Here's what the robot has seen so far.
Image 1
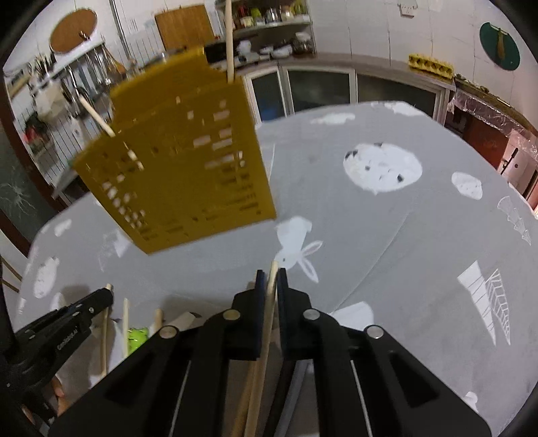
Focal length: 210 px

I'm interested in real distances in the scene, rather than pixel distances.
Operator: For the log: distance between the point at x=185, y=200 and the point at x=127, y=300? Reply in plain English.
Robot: I'd say 12.3 centimetres.
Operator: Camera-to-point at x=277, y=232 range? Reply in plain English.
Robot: It's 18.6 centimetres away.
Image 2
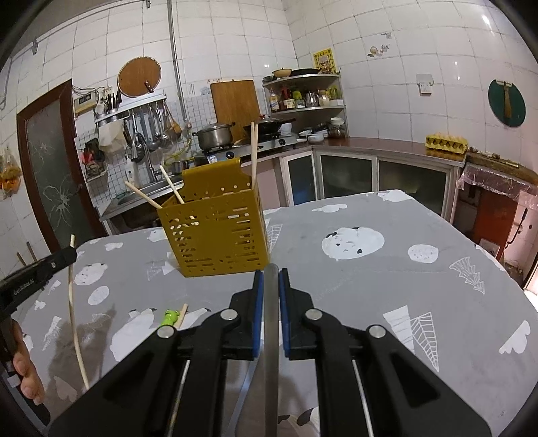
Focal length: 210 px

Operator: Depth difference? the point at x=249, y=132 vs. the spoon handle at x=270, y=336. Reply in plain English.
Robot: Close to 143.7 centimetres.
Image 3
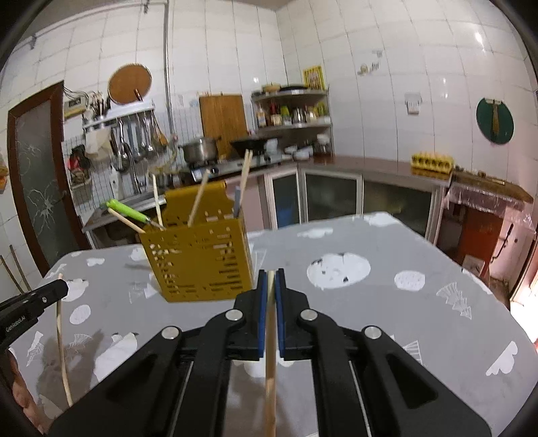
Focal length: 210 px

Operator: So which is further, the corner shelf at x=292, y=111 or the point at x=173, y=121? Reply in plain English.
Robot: The corner shelf at x=292, y=111 is further away.
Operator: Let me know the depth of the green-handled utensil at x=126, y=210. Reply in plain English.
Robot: 27.9 centimetres.
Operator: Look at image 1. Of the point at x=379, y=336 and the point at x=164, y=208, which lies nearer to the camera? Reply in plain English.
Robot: the point at x=379, y=336
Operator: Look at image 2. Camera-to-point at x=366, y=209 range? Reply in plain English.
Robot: The camera is 42.9 centimetres from the point at x=366, y=209.
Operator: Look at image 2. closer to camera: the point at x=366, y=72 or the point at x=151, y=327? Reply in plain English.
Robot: It looks like the point at x=151, y=327 is nearer.
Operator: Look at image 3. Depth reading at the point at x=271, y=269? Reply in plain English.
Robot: Roughly 36.3 centimetres from the viewpoint.
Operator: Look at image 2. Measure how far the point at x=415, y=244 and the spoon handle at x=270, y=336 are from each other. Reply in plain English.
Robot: It comes to 31.6 centimetres.
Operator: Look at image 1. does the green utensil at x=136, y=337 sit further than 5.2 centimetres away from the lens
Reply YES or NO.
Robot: YES
